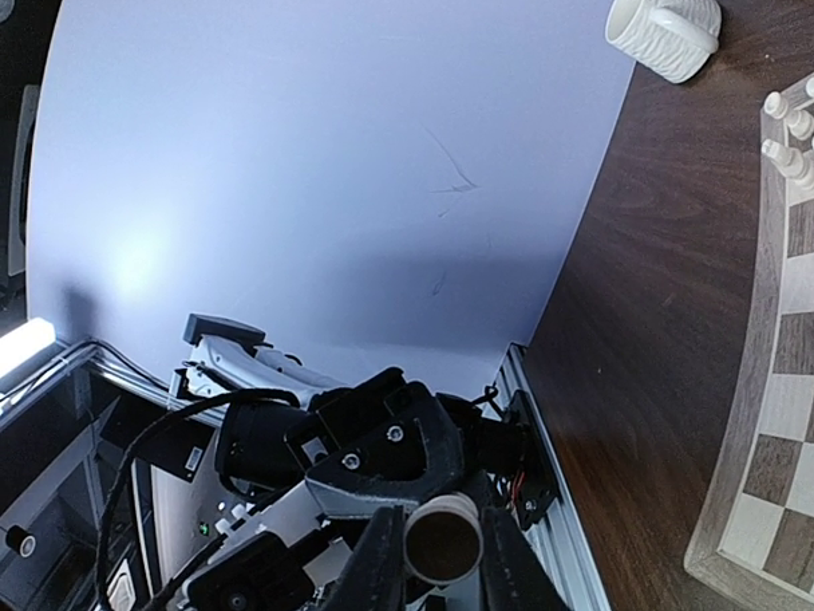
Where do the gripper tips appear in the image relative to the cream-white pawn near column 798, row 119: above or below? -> below
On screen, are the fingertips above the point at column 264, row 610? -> yes
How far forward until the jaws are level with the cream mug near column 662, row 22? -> approx. 308 mm
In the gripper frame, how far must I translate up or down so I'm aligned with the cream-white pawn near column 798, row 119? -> up by 98 mm
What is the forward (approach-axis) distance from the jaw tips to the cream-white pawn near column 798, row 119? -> approx. 141 mm
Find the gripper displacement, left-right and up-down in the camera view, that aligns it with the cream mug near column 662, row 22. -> right by 189 mm, then up by 169 mm
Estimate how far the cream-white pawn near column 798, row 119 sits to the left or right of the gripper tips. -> right by 197 mm
